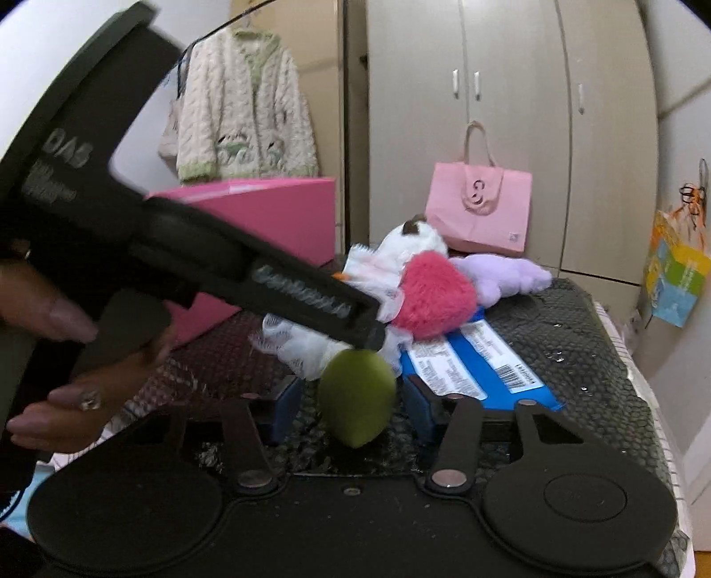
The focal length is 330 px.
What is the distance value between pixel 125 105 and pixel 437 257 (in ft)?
0.681

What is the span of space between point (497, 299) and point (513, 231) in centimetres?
68.6

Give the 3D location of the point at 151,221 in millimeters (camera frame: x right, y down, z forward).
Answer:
(-54, -24, 76)

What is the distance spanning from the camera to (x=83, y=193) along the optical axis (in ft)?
0.211

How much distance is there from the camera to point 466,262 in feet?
1.103

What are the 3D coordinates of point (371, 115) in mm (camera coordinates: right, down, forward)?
(73, -689, 1035)

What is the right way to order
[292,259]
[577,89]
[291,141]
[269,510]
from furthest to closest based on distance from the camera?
[291,141] → [577,89] → [292,259] → [269,510]

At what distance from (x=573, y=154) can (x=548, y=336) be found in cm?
92.6

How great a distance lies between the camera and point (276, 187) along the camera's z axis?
0.311 metres

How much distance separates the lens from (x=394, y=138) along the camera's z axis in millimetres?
1037

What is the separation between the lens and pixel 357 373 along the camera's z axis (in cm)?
12.5

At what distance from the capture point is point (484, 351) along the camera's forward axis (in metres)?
0.202

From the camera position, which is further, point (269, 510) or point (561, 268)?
point (561, 268)

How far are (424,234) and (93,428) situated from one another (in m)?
0.313

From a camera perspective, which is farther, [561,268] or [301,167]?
[301,167]

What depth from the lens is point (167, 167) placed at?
136.1cm

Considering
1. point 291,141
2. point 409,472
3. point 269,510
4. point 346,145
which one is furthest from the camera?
point 346,145

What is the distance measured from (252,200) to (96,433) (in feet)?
0.782

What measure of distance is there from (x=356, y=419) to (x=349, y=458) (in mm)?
37

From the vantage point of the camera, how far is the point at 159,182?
1354mm

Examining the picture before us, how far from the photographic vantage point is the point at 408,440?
0.527 feet

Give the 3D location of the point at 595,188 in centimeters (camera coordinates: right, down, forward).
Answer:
(79.3, -39.0, 80.3)

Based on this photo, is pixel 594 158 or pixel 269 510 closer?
pixel 269 510
